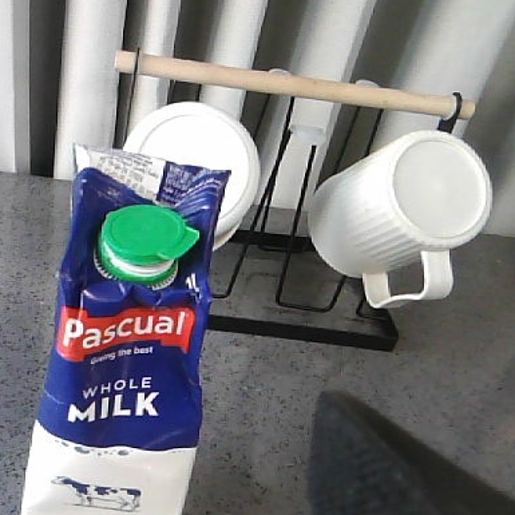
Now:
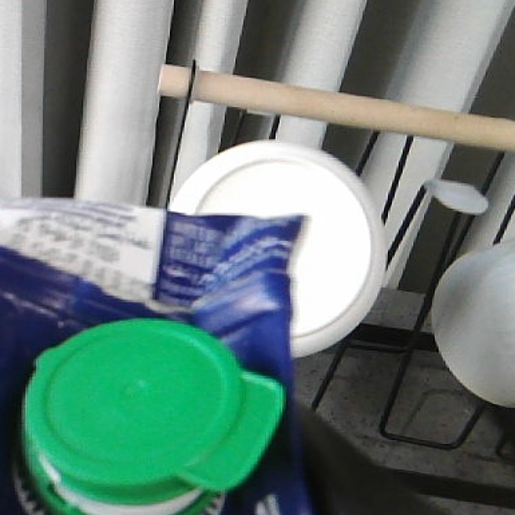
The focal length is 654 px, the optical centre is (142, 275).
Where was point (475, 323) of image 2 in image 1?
[329, 219]
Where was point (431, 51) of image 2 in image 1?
[317, 31]
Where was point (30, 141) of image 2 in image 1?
[20, 103]
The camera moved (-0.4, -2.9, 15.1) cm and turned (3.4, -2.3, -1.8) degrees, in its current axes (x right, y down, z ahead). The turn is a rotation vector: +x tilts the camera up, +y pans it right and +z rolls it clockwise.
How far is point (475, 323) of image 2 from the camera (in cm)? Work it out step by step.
Same point in image 1: (329, 219)
Lens distortion: small
Corrected for the turn = (329, 219) rotated by (-3.4, 2.3, 1.8) degrees = (358, 264)
Disparity in x = 358 − 475 = -117 px
Pixels from centre = 358 − 142 = 216 px
Depth = (focal length × move right − pixels from centre × move ahead) / disparity = (654 × (-0.4) − 216 × 15.1) / (-117) = (-261.6 − 3261.6) / (-117) = -3523.2 / (-117) = 30.1 cm
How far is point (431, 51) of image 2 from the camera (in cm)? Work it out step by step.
Same point in image 1: (317, 31)
Lens distortion: small
Corrected for the turn = (317, 31) rotated by (-3.4, 2.3, 1.8) degrees = (349, 78)
Disparity in x = 349 − 431 = -82 px
Pixels from centre = 349 − 142 = 207 px
Depth = (focal length × move right − pixels from centre × move ahead) / disparity = (654 × (-0.4) − 207 × 15.1) / (-82) = (-261.6 − 3125.7) / (-82) = -3387.3 / (-82) = 41.3 cm
